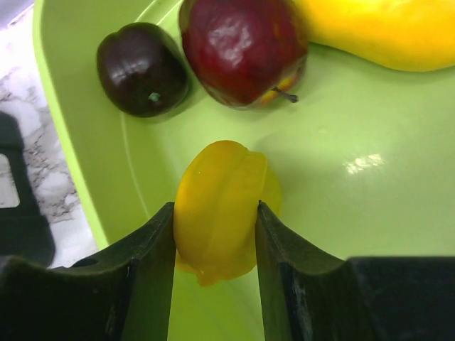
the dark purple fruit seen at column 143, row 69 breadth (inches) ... 2.2
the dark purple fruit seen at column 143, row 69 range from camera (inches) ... 7.2
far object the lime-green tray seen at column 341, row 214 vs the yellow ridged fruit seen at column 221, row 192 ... lime-green tray
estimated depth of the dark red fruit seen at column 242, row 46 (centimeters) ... 14.7
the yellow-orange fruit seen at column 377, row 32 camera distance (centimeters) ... 14.9
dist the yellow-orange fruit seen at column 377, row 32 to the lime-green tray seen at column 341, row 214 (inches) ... 4.4
